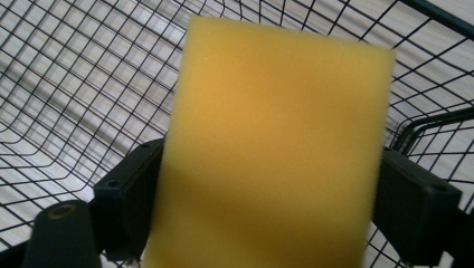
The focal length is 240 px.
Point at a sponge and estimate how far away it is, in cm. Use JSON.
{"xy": [274, 151], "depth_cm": 6.7}
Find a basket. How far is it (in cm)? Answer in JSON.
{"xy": [72, 78], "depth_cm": 15.8}
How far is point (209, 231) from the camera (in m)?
0.07
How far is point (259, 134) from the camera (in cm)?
6.7
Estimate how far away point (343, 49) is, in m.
0.07
